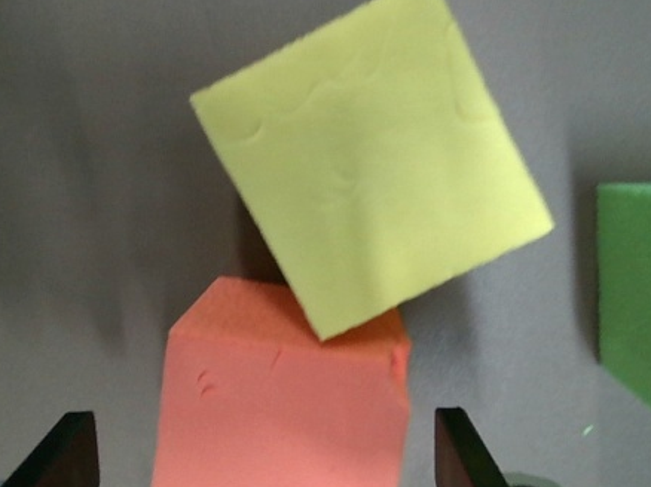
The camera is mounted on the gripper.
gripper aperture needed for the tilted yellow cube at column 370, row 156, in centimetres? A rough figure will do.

Roughly 6 cm.

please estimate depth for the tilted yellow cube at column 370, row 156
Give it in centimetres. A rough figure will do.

Roughly 12 cm.

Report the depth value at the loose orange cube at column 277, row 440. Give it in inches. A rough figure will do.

Roughly 5 in.

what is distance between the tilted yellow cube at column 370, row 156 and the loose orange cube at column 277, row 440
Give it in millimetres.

Roughly 67 mm.

